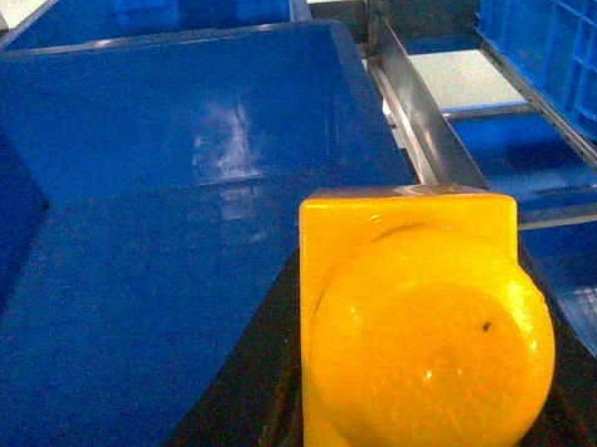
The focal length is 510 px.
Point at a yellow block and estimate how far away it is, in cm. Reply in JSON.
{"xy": [426, 326], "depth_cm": 5.9}
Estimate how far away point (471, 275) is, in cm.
6.0
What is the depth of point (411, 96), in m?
0.774
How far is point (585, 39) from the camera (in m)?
0.595
